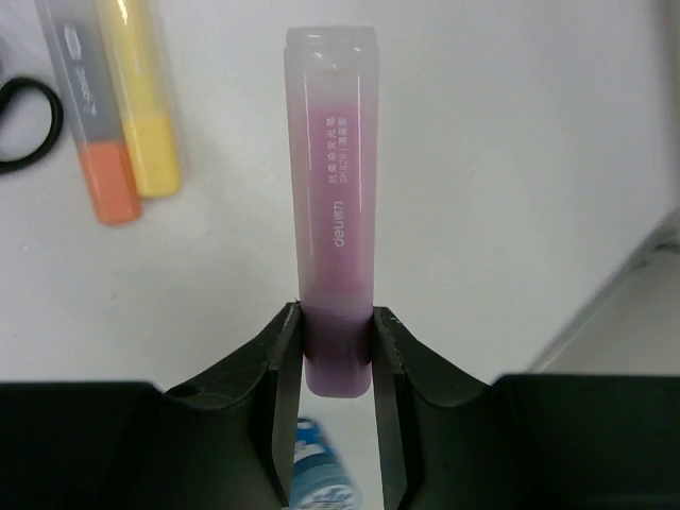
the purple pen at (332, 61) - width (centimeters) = 2
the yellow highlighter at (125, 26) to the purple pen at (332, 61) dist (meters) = 0.16
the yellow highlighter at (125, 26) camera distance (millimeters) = 201
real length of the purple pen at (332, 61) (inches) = 4
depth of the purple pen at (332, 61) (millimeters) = 101
